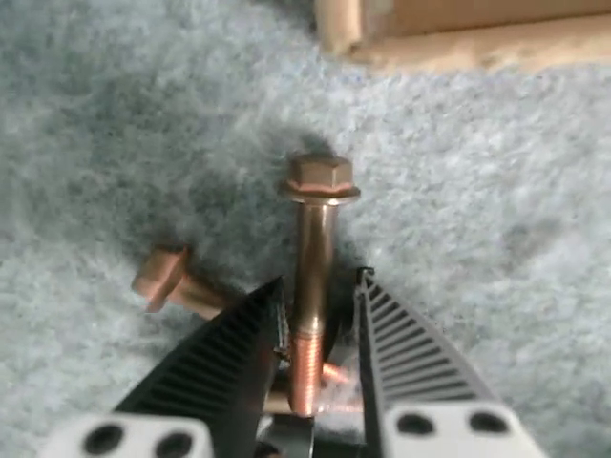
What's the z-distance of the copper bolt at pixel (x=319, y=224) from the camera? 11.2 cm
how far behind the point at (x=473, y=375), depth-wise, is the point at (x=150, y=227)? 4.2 cm
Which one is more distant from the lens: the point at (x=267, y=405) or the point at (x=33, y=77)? the point at (x=267, y=405)
